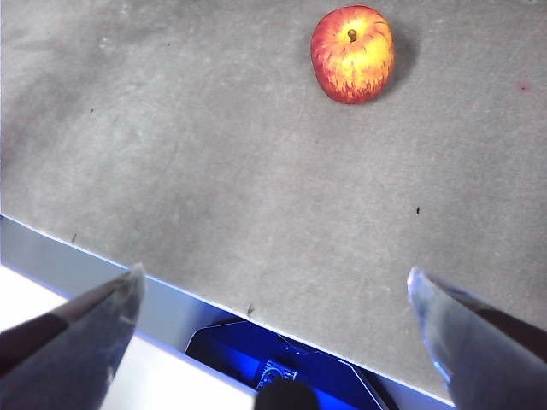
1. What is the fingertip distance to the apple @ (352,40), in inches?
9.8 in.
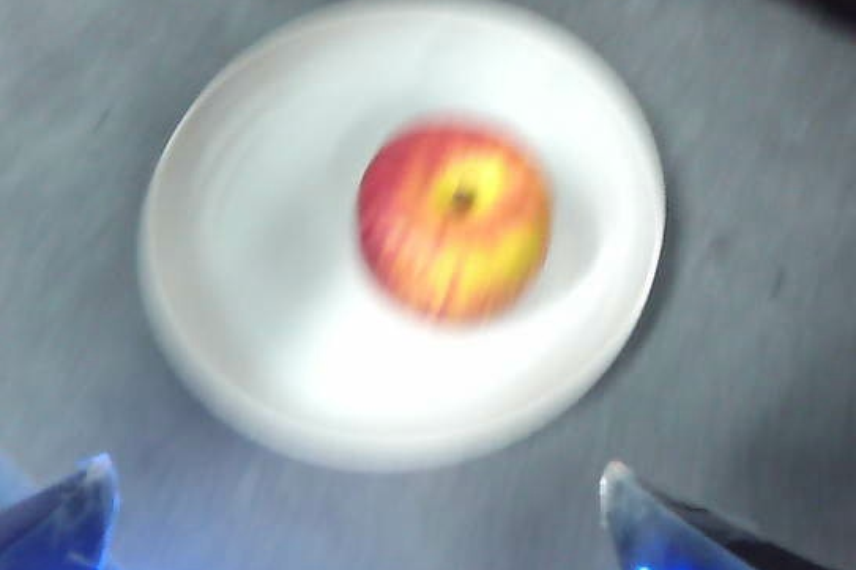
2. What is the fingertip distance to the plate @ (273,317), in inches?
6.7 in.
